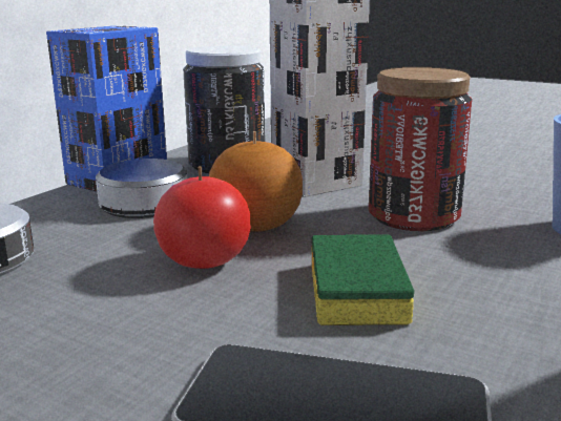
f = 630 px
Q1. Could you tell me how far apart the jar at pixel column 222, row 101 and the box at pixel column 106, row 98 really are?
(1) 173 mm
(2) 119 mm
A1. (2)

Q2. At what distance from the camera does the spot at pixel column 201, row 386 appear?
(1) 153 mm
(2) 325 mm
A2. (2)

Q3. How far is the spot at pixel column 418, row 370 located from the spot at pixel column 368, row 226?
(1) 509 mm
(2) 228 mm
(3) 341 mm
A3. (2)

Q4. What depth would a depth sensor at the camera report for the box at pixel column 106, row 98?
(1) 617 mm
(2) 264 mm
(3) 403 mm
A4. (1)

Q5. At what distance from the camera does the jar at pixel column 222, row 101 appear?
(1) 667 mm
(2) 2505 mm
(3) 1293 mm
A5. (1)

